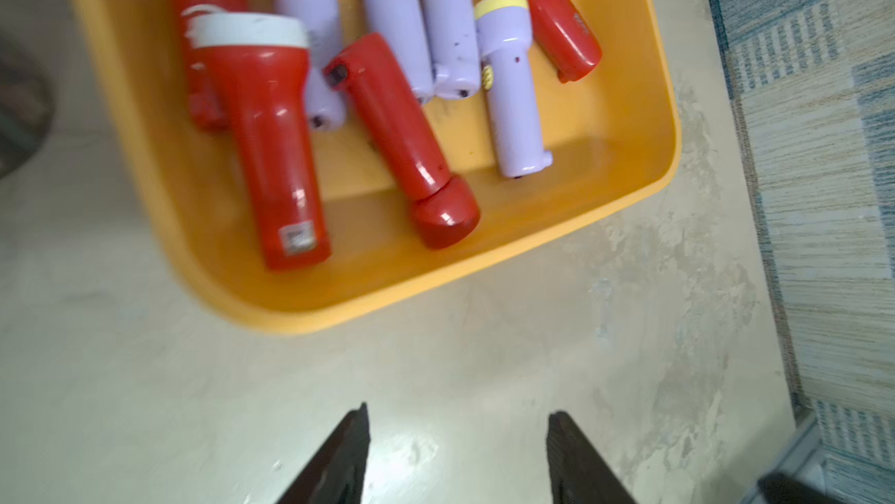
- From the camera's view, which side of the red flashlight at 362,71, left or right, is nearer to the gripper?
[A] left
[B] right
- B
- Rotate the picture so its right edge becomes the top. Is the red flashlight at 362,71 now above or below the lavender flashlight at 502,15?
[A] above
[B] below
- B
